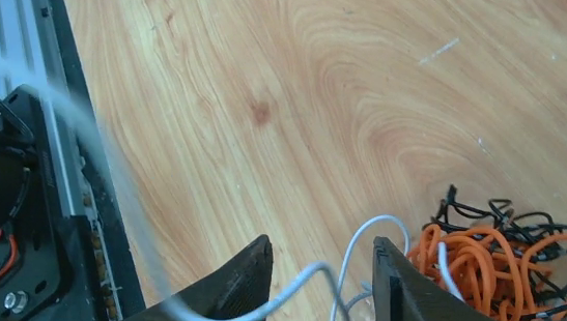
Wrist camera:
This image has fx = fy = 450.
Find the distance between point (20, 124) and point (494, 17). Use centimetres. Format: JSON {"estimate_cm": 34.5}
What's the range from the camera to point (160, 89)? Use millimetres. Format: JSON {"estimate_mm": 323}
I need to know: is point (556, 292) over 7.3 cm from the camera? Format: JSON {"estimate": true}
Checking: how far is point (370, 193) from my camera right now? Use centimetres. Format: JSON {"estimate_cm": 21.0}
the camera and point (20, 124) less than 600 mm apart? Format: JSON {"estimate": true}
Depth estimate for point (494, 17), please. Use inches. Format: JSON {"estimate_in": 8.2}
